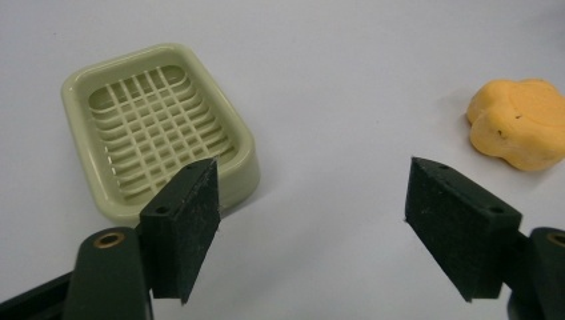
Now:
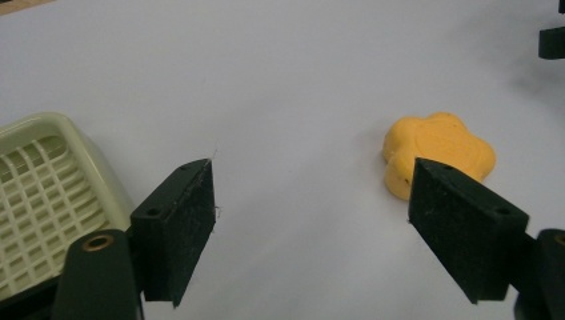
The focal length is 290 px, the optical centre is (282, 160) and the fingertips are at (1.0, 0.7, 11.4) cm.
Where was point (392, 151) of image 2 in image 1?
[481, 109]
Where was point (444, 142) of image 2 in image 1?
[538, 101]
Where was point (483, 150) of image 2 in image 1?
out of view
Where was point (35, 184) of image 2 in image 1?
[159, 102]
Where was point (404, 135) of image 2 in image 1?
[497, 93]
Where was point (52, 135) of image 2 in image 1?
[174, 64]
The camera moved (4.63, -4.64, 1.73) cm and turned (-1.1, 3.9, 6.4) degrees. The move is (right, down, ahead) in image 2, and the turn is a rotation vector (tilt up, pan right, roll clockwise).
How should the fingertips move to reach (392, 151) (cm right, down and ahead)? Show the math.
In image 1: (481, 109)
Lens distortion: small
Corrected for the turn = (481, 109) rotated by (1.1, -3.9, -6.4) degrees = (447, 86)
Disparity in y = 86 − 151 = -65 px
Pixels from centre = 86 − 160 = -74 px
Depth = (focal length × move down − pixels from centre × move ahead) ÷ disparity = (290 × (-4.64) − (-74) × 1.73) ÷ (-65) = (-1345.6 − (-128.02)) ÷ (-65) = -1217.58 ÷ (-65) = 18.7 cm
Right of the camera = (x − centre x) × depth ÷ focal length = (392 − 282) × 18.7 ÷ 290 = 7.1 cm
Down from the camera = (y − centre y) × depth ÷ focal length = (151 − 160) × 18.7 ÷ 290 = -0.6 cm
From the fingertips = (right, down, depth) − fingertips = (7.1, -0.6, 18.7) − (1.0, 0.7, 11.4) = (6.1, -1.3, 7.3) cm
Is that point where the fingertips would close? no
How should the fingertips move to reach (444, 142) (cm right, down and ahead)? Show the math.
In image 1: (538, 101)
Lens distortion: small
Corrected for the turn = (538, 101) rotated by (1.1, -3.9, -6.4) degrees = (498, 73)
Disparity in y = 73 − 142 = -69 px
Pixels from centre = 73 − 160 = -87 px
Depth = (focal length × move down − pixels from centre × move ahead) ÷ disparity = (290 × (-4.64) − (-87) × 1.73) ÷ (-69) = (-1345.6 − (-150.51)) ÷ (-69) = -1195.09 ÷ (-69) = 17.3 cm
Right of the camera = (x − centre x) × depth ÷ focal length = (444 − 282) × 17.3 ÷ 290 = 9.7 cm
Down from the camera = (y − centre y) × depth ÷ focal length = (142 − 160) × 17.3 ÷ 290 = -1.1 cm
From the fingertips = (right, down, depth) − fingertips = (9.7, -1.1, 17.3) − (1.0, 0.7, 11.4) = (8.7, -1.8, 5.9) cm
Is that point where the fingertips would close? no
